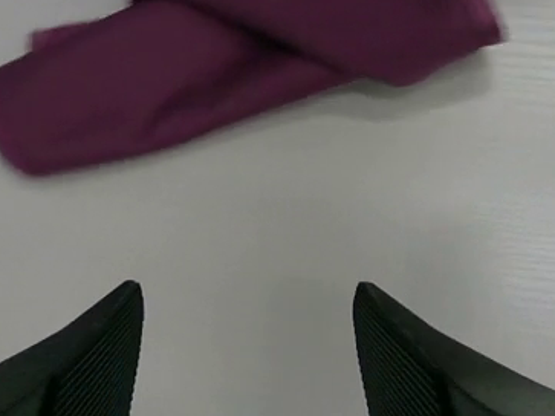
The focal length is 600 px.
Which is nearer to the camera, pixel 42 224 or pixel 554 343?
pixel 554 343

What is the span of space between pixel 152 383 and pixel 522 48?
26.1 cm

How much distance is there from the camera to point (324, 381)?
0.991 feet

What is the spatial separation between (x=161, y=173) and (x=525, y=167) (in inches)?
7.59

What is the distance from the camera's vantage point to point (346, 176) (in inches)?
12.31

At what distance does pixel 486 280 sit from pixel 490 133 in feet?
0.236

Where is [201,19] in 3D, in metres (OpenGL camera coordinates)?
(-0.041, 0.100, -0.320)

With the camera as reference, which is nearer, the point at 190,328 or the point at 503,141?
the point at 503,141

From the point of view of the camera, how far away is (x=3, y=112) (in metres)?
0.343

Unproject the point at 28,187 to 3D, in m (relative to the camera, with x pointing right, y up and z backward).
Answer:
(-0.154, 0.012, -0.364)

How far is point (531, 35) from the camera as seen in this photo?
298 mm

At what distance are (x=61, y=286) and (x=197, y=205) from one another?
0.098m

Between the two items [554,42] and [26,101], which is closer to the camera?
[554,42]

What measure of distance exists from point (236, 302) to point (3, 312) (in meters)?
0.152

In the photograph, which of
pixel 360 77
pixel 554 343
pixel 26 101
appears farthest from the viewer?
pixel 26 101

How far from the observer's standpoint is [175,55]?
12.57 inches

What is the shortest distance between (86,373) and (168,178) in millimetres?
253

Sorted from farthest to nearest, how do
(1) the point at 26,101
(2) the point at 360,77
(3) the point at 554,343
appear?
1. (1) the point at 26,101
2. (2) the point at 360,77
3. (3) the point at 554,343

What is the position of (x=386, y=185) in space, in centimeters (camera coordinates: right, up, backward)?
(5.5, 1.1, -30.7)

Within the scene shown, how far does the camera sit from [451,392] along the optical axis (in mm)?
83

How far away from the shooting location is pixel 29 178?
0.364 meters

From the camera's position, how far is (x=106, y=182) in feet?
1.148

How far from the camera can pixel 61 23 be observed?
14.57 inches
